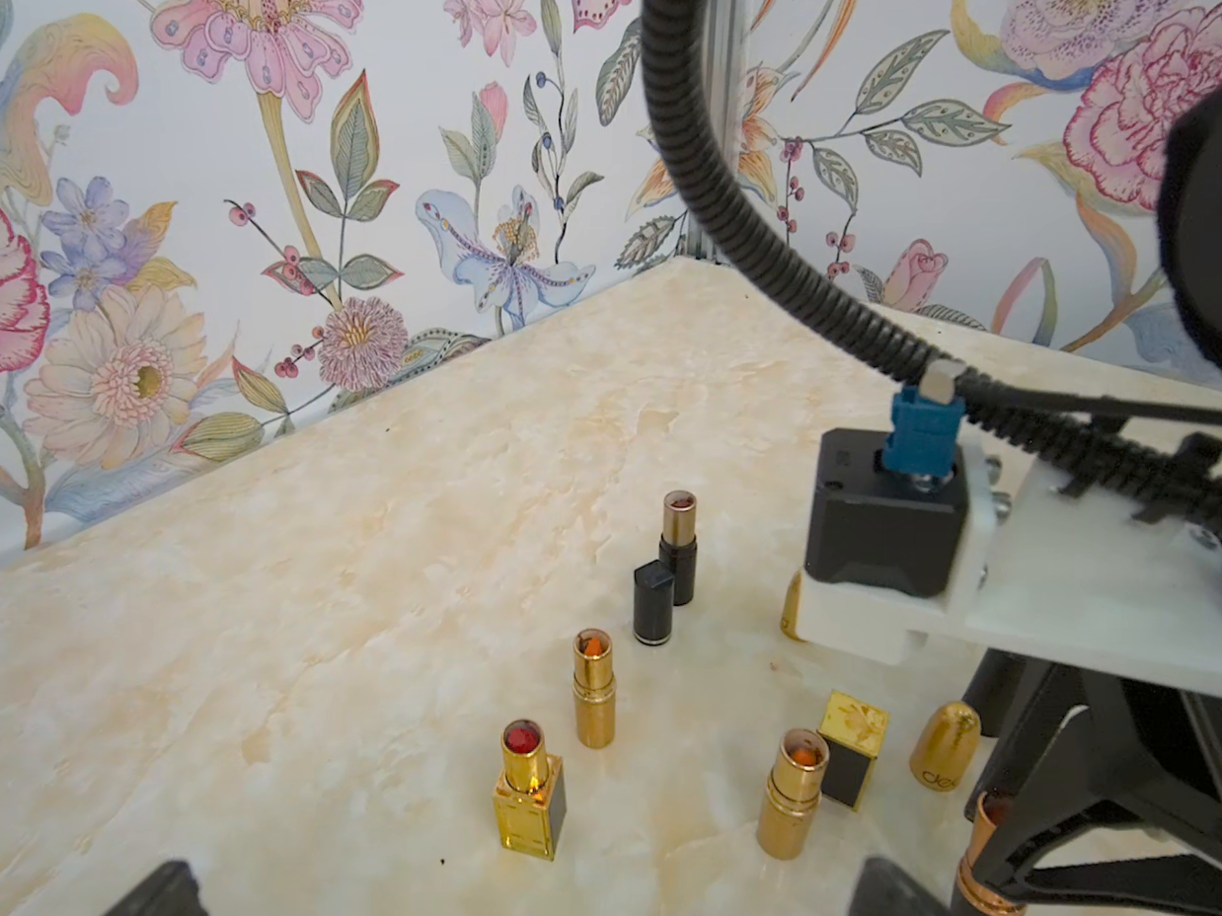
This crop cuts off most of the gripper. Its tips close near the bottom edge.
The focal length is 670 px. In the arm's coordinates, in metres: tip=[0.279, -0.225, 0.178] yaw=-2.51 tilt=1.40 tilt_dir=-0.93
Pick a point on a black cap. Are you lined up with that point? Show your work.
Black cap: at (651, 577)
Going straight down, the gripper lands: below the picture
Error right in the picture ≈ 0.053 m
Error up in the picture ≈ 0.214 m
Picture right, in the arm's axes = (cos(yaw), sin(yaw)) = (cos(-2.51), sin(-2.51)) = (-0.807, -0.590)
Picture up, in the arm's axes = (-sin(yaw), cos(yaw)) = (0.590, -0.807)
Move = error right * picture right + error up * picture up = 0.053 * (-0.807, -0.590) + 0.214 * (0.590, -0.807) = (0.083, -0.204) m
Target = tip + move = (0.279, -0.225) + (0.083, -0.204) = (0.362, -0.429) m
Length of the move = sqrt(0.083^2 + (-0.204)^2) = 0.220 m
Lined up (within 0.02 m)? 0.220 >= 0.02, so no
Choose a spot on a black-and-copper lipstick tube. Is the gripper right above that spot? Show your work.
Black-and-copper lipstick tube: at (678, 507)
Going straight down, the gripper lands: below the picture
Error right in the picture ≈ 0.070 m
Error up in the picture ≈ 0.236 m
Picture right, in the arm's axes = (cos(yaw), sin(yaw)) = (cos(-2.51), sin(-2.51)) = (-0.807, -0.590)
Picture up, in the arm's axes = (-sin(yaw), cos(yaw)) = (0.590, -0.807)
Move = error right * picture right + error up * picture up = 0.070 * (-0.807, -0.590) + 0.236 * (0.590, -0.807) = (0.083, -0.232) m
Target = tip + move = (0.279, -0.225) + (0.083, -0.232) = (0.362, -0.457) m
Length of the move = sqrt(0.083^2 + (-0.232)^2) = 0.246 m
Lined up (within 0.02 m)? 0.246 >= 0.02, so no
